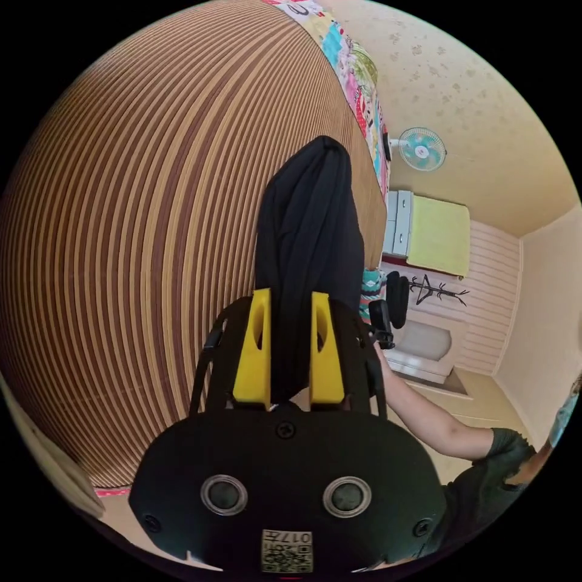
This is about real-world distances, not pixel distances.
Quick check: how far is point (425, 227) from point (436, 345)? Approximately 5.5 feet.
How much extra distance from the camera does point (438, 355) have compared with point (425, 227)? Approximately 1.0 feet.
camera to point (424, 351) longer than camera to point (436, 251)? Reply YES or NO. YES.
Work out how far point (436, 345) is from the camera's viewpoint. Approximately 6.3 feet.
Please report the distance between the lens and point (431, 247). Approximately 5.3 feet.
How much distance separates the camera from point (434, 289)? Approximately 6.0 feet.
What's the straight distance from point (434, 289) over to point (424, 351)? Approximately 3.1 feet.
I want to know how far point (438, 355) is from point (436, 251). Approximately 5.0 feet.
